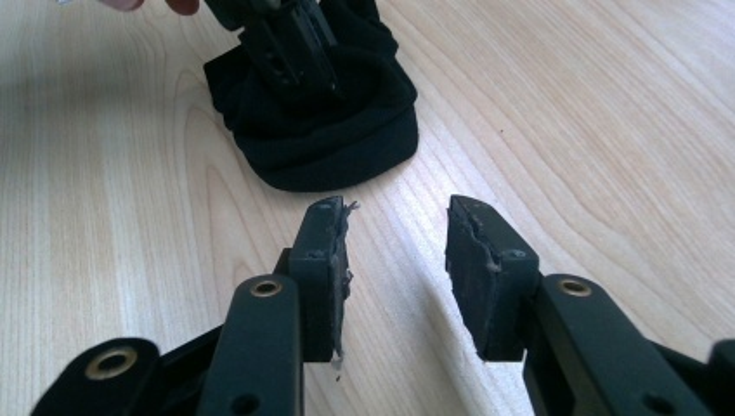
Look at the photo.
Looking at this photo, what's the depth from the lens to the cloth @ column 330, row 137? roughly 14.6 cm
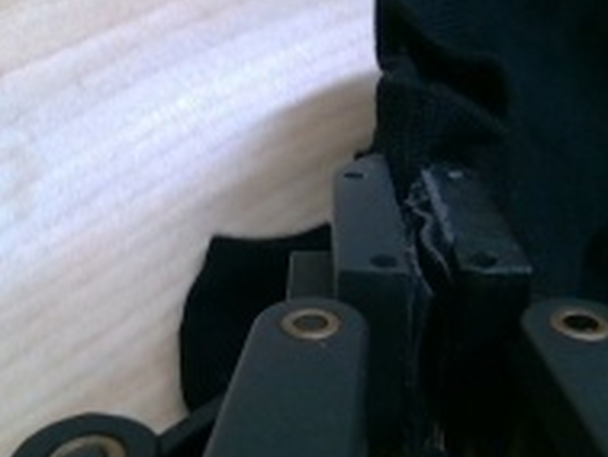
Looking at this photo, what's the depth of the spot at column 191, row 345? roughly 16.3 cm
